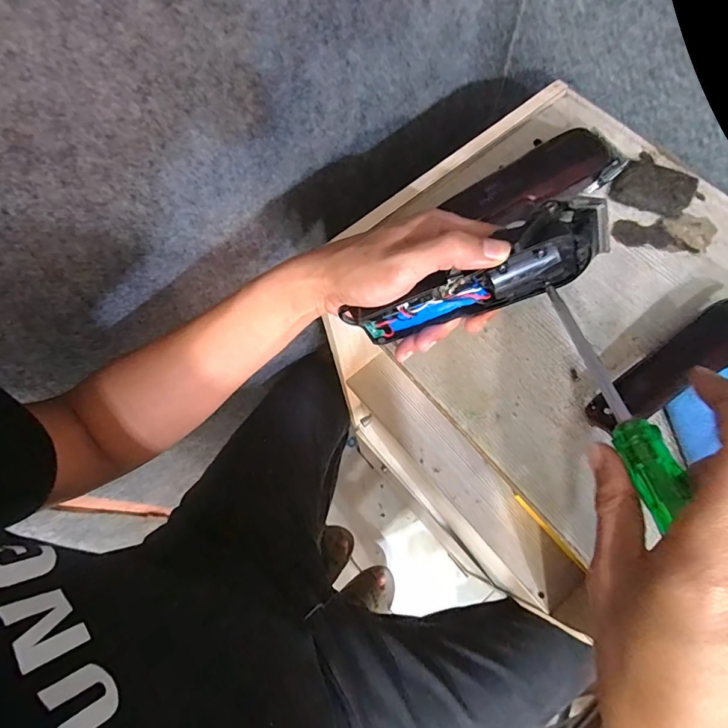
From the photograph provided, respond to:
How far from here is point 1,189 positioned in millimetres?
296

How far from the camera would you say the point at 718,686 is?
15.0cm

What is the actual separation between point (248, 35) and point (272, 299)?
0.20 m

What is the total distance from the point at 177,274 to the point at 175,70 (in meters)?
0.20

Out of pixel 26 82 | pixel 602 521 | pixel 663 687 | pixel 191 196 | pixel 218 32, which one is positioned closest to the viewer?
pixel 663 687

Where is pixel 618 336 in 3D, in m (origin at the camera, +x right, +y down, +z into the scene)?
(0.189, -0.021, 0.327)

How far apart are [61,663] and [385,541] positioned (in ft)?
3.16

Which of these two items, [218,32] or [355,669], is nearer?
[218,32]

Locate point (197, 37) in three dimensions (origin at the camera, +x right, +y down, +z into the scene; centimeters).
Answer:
(-11.7, -22.9, 30.9)

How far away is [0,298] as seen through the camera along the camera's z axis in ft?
1.14

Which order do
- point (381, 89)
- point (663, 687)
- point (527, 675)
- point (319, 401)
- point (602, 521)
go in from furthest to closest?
1. point (319, 401)
2. point (527, 675)
3. point (381, 89)
4. point (602, 521)
5. point (663, 687)

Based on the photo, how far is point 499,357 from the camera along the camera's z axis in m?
0.33

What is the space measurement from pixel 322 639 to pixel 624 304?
46.9cm

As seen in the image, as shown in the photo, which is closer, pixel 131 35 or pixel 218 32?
pixel 131 35

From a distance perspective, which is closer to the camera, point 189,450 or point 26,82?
point 26,82

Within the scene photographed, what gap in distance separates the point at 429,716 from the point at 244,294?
20.32 inches

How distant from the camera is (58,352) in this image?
16.80 inches

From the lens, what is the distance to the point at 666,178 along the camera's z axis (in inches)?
14.04

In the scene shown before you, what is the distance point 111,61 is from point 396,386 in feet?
1.47

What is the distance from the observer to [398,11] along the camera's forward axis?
0.41 metres

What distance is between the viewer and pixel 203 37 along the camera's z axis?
311 mm

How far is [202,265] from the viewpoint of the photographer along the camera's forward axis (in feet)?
1.57

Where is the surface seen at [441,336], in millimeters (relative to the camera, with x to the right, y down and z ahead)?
(54, -20, 308)
